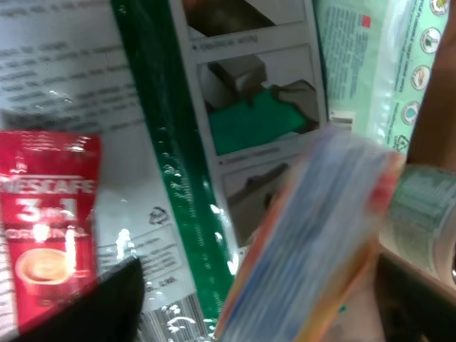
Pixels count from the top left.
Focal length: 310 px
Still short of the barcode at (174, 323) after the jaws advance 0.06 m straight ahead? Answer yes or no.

No.

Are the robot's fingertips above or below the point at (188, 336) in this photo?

Above.

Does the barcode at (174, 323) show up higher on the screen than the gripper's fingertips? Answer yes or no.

No.

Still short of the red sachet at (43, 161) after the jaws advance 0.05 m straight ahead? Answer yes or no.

No.

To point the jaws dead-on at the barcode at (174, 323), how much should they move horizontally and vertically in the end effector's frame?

Left 0.039 m; down 0.060 m.

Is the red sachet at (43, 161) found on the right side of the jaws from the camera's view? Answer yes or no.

No.

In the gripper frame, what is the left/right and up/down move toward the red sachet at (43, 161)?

Left 0.072 m; up 0.030 m.

